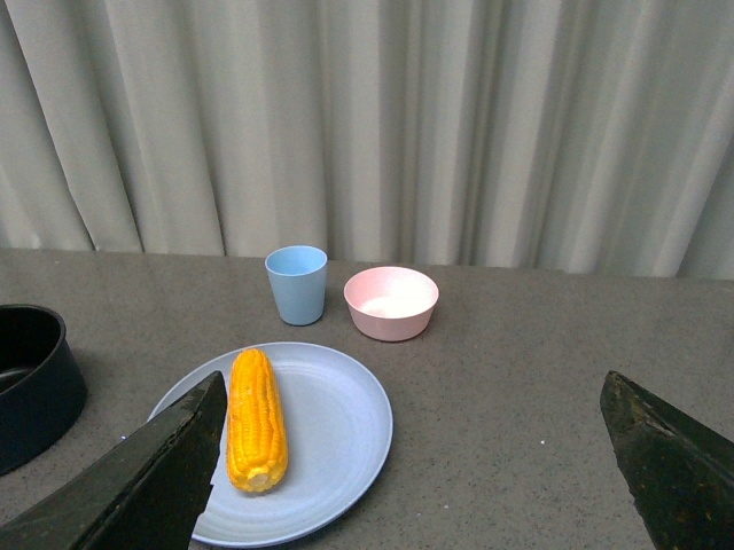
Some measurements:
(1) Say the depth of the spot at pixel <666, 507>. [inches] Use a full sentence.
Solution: From the viewpoint of this photo, the spot at pixel <666, 507> is 3.2 inches away.
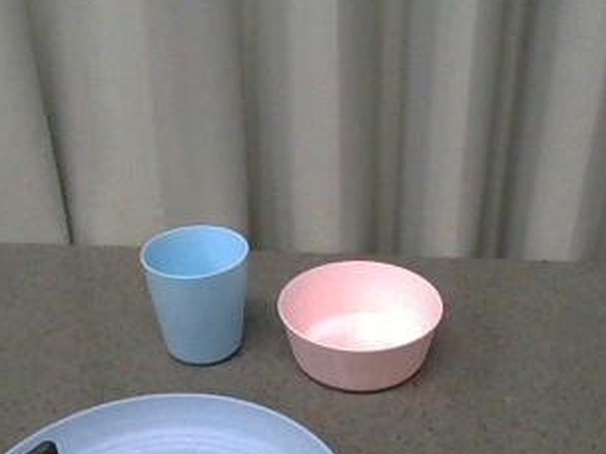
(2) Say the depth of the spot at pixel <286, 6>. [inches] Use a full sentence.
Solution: From the viewpoint of this photo, the spot at pixel <286, 6> is 26.3 inches away.
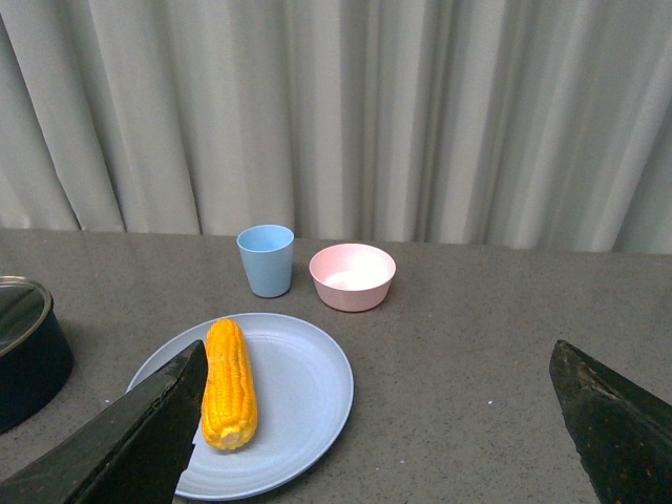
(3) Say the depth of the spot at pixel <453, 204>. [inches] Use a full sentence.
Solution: From the viewpoint of this photo, the spot at pixel <453, 204> is 28.1 inches away.
